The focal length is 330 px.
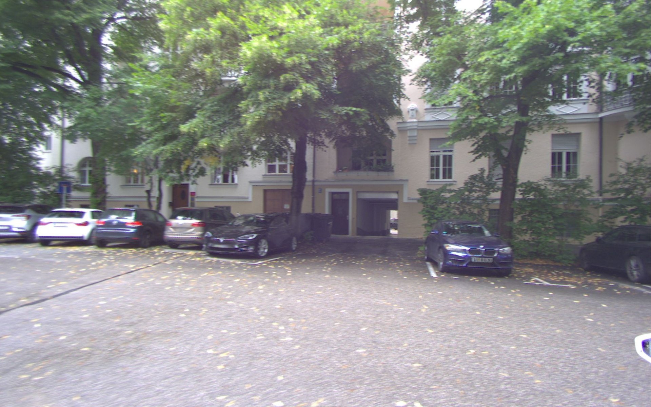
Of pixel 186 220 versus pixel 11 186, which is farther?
pixel 11 186

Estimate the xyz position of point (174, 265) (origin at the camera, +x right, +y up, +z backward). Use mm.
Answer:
(-3853, -1423, -8369)

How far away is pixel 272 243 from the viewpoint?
11.5 m

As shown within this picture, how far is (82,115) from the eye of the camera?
1264 cm

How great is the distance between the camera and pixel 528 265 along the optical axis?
412 inches

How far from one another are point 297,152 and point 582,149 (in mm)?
14759

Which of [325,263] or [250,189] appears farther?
[250,189]

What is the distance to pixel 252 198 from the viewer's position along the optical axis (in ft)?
71.8

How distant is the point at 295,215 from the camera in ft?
49.3

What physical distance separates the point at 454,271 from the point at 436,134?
12.4 m

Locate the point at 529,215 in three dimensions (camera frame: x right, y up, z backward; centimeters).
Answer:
(728, -32, -1207)

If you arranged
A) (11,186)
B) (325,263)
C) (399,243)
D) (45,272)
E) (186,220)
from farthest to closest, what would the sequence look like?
(11,186) → (399,243) → (186,220) → (325,263) → (45,272)

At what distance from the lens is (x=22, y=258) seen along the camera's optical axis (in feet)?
28.9

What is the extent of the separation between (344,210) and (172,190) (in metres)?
12.9

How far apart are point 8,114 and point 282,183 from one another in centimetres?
1781

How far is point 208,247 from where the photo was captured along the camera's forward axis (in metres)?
9.97

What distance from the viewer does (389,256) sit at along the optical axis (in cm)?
1208

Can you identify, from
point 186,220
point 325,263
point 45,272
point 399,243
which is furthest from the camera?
point 399,243

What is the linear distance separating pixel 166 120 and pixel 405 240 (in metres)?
11.5

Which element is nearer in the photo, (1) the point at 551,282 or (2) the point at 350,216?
(1) the point at 551,282

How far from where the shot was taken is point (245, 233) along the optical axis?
33.8ft

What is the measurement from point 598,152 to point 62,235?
24.4 m

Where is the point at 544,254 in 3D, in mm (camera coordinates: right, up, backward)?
(7857, -1707, -12096)
